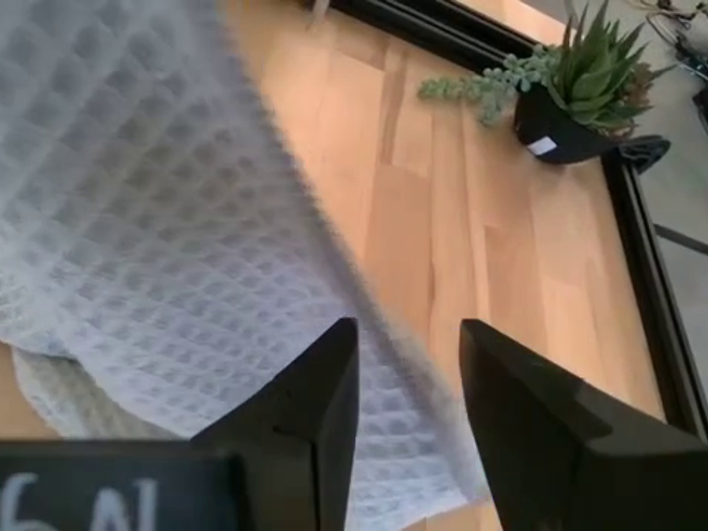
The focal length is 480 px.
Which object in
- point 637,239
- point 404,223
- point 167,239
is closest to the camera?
point 167,239

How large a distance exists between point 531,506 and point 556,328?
29.3cm

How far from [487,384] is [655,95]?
337.9cm

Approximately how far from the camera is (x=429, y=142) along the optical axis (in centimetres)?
39.1

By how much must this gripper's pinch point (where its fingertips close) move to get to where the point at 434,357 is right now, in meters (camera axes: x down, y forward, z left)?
(0.037, 0.181, -0.038)

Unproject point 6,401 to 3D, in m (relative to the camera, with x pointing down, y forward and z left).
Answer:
(0.057, 0.198, 0.145)

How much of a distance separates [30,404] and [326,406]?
0.626 ft

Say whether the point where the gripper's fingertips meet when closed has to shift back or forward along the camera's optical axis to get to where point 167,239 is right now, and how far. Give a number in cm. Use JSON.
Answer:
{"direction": "forward", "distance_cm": 2.2}

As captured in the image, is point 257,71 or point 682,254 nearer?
point 257,71

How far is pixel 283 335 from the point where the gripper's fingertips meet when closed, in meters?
0.05

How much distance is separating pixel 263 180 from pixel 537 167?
37.0cm

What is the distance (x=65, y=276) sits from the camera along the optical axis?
0.13 meters

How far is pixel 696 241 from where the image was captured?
2.15m

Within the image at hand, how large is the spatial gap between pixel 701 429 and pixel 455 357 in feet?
0.60

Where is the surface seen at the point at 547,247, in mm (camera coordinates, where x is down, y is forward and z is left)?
(-15, 384, -155)

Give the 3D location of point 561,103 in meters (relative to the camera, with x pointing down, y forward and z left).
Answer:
(-0.130, 0.384, -0.166)

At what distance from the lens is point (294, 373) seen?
7.7 centimetres

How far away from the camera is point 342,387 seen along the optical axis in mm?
79

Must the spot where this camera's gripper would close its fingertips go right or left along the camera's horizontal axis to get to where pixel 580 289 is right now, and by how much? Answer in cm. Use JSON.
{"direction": "right", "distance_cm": 16.6}

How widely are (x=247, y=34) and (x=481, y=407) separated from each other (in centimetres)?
36.3

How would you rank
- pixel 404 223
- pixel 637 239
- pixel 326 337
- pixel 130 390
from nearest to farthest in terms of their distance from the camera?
pixel 326 337
pixel 130 390
pixel 404 223
pixel 637 239

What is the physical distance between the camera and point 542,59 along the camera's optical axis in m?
0.40

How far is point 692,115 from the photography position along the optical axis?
9.353 ft

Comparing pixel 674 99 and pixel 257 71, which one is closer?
pixel 257 71

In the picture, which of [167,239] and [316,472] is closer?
[316,472]

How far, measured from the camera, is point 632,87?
0.37 meters

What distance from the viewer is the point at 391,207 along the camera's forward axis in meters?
0.34
